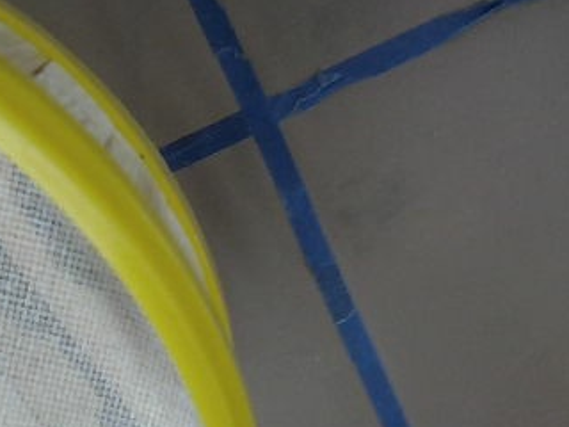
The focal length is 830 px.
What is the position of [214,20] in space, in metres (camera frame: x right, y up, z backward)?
(-0.024, 0.067, -0.285)

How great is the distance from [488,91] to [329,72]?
0.187 ft

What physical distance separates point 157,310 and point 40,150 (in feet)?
0.10

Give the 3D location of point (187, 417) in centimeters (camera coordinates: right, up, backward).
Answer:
(-1.9, -4.0, -16.1)

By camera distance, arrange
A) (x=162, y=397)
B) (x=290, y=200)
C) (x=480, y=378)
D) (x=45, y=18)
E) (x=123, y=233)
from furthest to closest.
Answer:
(x=480, y=378)
(x=290, y=200)
(x=45, y=18)
(x=162, y=397)
(x=123, y=233)

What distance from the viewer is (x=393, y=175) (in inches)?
12.07

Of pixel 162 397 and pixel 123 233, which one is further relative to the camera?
pixel 162 397

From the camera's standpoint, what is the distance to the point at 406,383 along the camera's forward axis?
0.33 m

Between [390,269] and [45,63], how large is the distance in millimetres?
203

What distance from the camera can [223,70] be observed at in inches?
11.39

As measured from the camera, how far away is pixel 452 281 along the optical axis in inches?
12.58

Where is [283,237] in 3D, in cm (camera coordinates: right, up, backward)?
(0.0, -0.9, -30.6)

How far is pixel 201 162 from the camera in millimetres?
295

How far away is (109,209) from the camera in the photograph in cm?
12.1

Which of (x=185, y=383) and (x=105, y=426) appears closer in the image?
(x=185, y=383)

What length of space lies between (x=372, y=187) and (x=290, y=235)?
0.112 feet

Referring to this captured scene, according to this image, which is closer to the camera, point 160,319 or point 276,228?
point 160,319

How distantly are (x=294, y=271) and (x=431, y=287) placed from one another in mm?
52

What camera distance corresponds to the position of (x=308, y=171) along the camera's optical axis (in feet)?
0.99

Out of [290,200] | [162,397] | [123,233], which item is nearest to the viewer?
[123,233]

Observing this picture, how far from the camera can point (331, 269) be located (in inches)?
12.26

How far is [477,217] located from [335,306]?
0.201 ft

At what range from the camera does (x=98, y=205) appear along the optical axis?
4.75 inches
